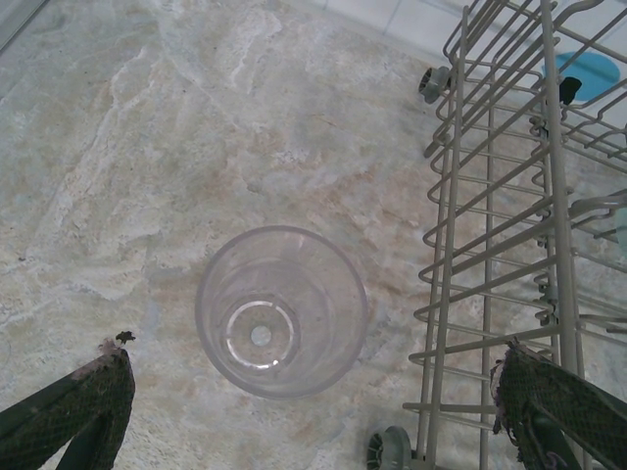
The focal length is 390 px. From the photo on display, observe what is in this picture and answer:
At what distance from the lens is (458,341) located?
0.302 m

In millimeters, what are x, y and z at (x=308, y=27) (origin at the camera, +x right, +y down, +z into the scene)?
(-4, -217, 397)

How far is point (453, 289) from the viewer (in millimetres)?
321

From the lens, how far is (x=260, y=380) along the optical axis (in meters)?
0.249

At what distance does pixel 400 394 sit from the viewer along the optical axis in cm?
27.2

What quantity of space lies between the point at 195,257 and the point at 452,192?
7.13 inches

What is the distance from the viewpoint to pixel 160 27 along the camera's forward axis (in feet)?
1.129

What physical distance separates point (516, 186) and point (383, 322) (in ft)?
0.672

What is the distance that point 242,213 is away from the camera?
0.966 ft

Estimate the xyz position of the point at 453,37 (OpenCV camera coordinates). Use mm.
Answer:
(162, -230, 439)

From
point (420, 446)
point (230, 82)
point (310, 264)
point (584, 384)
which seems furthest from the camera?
point (230, 82)

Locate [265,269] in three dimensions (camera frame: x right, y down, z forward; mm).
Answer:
(-34, 24, 279)

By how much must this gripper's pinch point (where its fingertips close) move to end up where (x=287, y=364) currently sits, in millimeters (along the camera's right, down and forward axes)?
(-18, 53, 162)

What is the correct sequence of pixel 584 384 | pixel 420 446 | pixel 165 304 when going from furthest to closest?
pixel 165 304
pixel 420 446
pixel 584 384

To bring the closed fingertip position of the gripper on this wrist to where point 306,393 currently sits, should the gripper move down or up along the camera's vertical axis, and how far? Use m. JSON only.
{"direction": "down", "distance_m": 0.070}

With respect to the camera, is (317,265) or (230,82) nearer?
(317,265)

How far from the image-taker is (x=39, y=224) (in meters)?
0.252

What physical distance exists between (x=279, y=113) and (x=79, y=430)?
0.307 m

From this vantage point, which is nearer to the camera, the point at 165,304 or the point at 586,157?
the point at 165,304

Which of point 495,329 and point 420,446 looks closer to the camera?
point 420,446

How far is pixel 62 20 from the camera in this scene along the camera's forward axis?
320 mm

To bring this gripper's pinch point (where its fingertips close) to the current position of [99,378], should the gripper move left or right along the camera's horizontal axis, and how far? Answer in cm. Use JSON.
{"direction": "left", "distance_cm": 4.6}

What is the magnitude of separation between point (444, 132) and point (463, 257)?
0.110m

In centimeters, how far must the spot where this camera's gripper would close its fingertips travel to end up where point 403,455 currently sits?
16.8

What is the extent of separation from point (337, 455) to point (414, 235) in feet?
0.591

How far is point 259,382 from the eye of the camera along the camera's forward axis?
0.247 metres

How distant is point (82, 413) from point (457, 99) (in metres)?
0.296
